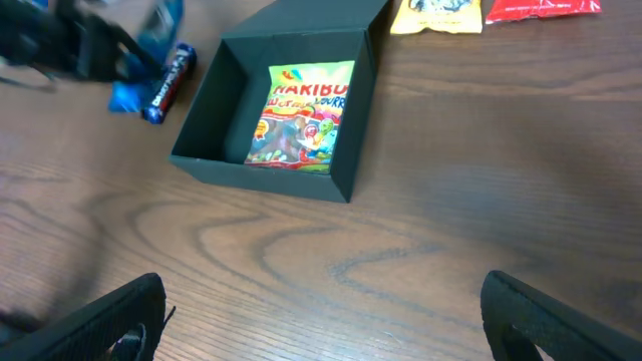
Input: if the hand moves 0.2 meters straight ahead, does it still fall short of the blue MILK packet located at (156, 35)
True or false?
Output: True
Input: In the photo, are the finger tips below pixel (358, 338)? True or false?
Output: False.
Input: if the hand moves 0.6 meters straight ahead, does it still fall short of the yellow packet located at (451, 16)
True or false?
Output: False
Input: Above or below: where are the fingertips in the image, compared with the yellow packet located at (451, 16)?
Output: In the image, the fingertips are below the yellow packet located at (451, 16).
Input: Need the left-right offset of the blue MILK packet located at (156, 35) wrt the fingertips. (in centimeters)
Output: Just about 19.4 centimeters left.
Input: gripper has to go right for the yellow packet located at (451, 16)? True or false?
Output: True
